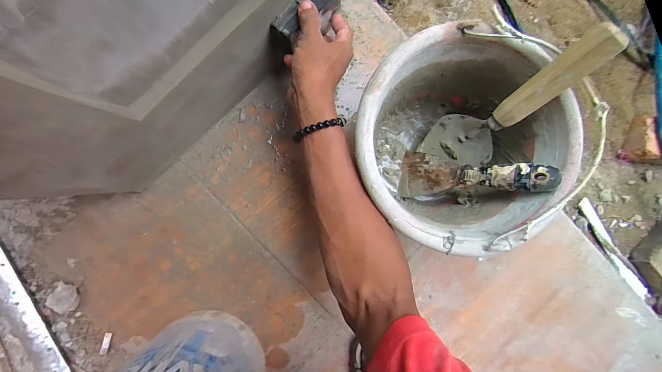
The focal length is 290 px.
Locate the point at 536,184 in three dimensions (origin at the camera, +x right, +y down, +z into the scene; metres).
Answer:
(0.232, -0.001, 0.327)

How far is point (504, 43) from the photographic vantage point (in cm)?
31.9

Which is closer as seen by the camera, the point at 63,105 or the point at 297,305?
the point at 63,105

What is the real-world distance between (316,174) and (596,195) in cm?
55.5

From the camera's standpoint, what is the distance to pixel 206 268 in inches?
17.31

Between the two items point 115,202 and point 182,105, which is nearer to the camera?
point 182,105

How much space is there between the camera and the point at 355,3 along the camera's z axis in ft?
1.497

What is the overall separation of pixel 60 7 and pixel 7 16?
26 mm

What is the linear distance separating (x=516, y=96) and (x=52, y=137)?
44.7 centimetres

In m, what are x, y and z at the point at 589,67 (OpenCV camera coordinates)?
(0.251, -0.115, 0.280)

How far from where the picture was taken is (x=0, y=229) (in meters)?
0.396

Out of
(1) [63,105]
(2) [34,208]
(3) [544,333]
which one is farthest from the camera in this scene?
(3) [544,333]

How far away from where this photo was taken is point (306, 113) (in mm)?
313

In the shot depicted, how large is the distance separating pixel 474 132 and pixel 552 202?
0.433ft

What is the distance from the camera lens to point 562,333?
492 mm

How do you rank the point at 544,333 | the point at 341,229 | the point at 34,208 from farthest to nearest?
1. the point at 544,333
2. the point at 34,208
3. the point at 341,229

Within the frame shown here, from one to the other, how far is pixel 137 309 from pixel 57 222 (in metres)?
0.171

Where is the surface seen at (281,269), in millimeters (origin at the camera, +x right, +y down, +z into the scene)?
(-77, 129, 447)

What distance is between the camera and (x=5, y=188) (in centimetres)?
23.6

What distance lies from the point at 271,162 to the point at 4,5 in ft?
1.009

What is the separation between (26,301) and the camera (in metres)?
0.397

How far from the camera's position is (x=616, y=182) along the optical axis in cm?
55.2

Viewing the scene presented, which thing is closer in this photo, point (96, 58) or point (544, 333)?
point (96, 58)
